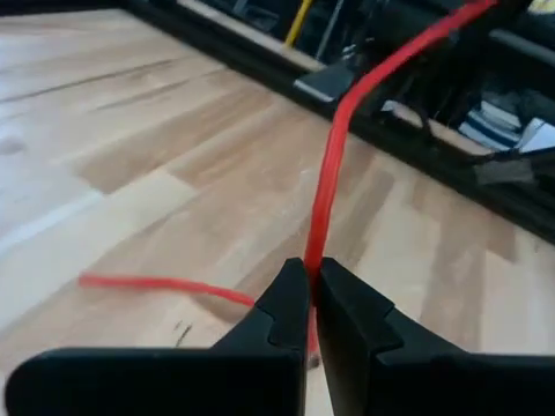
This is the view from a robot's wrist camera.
In this image, the depth of the surface at column 437, row 229 is roughly 34.7 centimetres.
Seen from the camera, the surface at column 117, row 27 lies at a depth of 45.9 centimetres.
Relative to the camera, the free length at column 149, row 283 sits at a depth of 20.8 centimetres.
In this image, the depth of the surface at column 160, row 292 is roughly 20.6 centimetres.
The surface at column 213, row 310 is at a depth of 20.9 centimetres.
